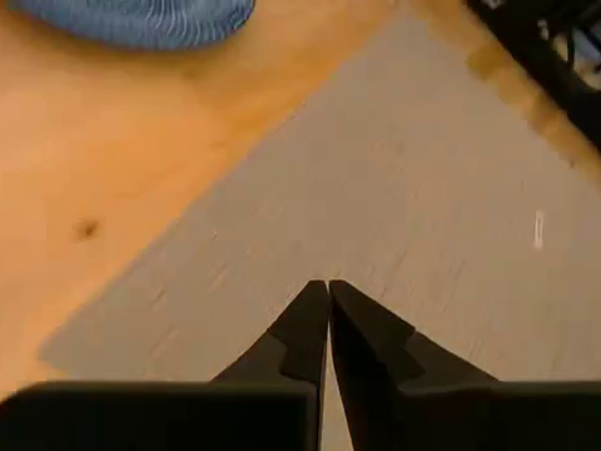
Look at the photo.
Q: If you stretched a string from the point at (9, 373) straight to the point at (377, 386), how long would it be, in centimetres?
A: 18.6 cm.
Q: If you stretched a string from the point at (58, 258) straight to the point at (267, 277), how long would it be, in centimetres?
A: 11.7 cm.
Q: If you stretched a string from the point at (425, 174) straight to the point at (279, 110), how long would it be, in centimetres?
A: 14.5 cm.
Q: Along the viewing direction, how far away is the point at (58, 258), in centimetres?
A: 20.5 cm.
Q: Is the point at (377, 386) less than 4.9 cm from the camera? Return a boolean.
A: False
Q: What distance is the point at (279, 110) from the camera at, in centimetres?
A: 32.3 cm.
